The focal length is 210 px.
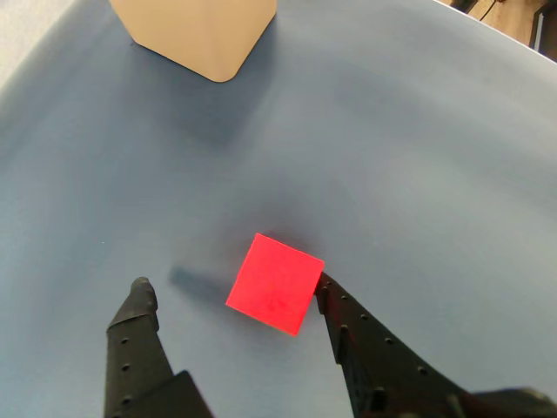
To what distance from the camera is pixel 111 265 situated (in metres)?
0.134

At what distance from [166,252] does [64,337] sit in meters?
0.080

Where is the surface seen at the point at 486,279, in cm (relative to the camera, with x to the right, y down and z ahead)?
(13.5, 4.4, 13.4)

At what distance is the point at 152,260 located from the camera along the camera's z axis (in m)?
0.134

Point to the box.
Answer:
(204, 35)

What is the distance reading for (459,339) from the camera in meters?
0.129

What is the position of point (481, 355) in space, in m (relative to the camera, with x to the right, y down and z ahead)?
(0.128, 0.090, 0.128)

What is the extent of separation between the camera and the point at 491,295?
0.435 feet

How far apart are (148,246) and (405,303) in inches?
6.42

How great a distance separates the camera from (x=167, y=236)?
5.35 inches

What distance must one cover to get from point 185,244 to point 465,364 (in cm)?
18.6

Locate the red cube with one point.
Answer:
[274,284]

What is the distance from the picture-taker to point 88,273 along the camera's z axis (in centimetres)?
13.3

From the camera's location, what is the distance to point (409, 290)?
13.2cm

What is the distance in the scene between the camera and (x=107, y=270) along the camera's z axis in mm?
134
